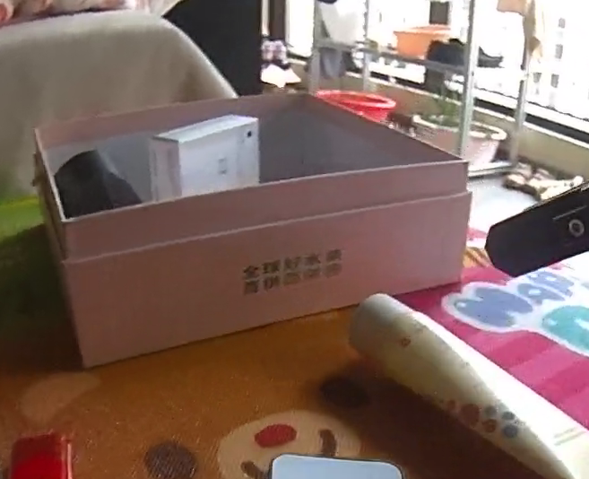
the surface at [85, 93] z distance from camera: 51.5 cm
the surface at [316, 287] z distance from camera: 31.2 cm
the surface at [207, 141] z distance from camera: 37.2 cm
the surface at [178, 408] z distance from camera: 25.2 cm
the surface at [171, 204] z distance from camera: 27.0 cm
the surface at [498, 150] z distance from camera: 240.2 cm
